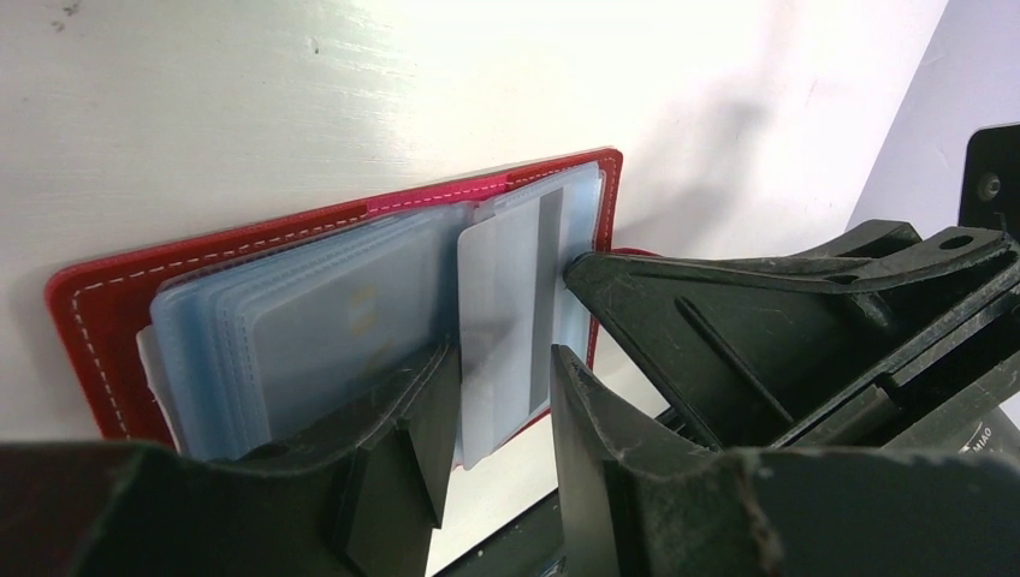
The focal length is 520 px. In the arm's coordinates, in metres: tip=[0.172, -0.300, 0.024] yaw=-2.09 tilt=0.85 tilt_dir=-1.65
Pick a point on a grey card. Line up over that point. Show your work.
Grey card: pixel (510, 302)
Spot straight below the gripper: (478, 338)
Offset right in the image ≈ 0.015 m
Offset up in the image ≈ 0.005 m
Image right, in the arm's axes = (cos(yaw), sin(yaw)) = (cos(-2.09), sin(-2.09)) = (-0.496, -0.868)
Image up, in the arm's axes = (-sin(yaw), cos(yaw)) = (0.868, -0.496)
Move = offset right × image right + offset up × image up = 0.015 × (-0.496, -0.868) + 0.005 × (0.868, -0.496) = (-0.003, -0.015) m
New position = tip + move = (0.172, -0.300) + (-0.003, -0.015) = (0.169, -0.315) m
Length of the move = √((-0.003)² + (-0.015)²) = 0.015 m
Lined up already (within 0.02 m)? 0.015 < 0.02, so yes
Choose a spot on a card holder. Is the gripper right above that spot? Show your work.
Card holder: pixel (96, 313)
Spot straight below the gripper: (478, 338)
Offset right in the image ≈ -0.079 m
Offset up in the image ≈ 0.046 m
Image right, in the arm's axes = (cos(yaw), sin(yaw)) = (cos(-2.09), sin(-2.09)) = (-0.496, -0.868)
Image up, in the arm's axes = (-sin(yaw), cos(yaw)) = (0.868, -0.496)
Move = offset right × image right + offset up × image up = -0.079 × (-0.496, -0.868) + 0.046 × (0.868, -0.496) = (0.079, 0.046) m
New position = tip + move = (0.172, -0.300) + (0.079, 0.046) = (0.251, -0.254) m
Length of the move = √(0.079² + 0.046²) = 0.091 m
Lined up (within 0.02 m)? 0.091 ≥ 0.02, so no
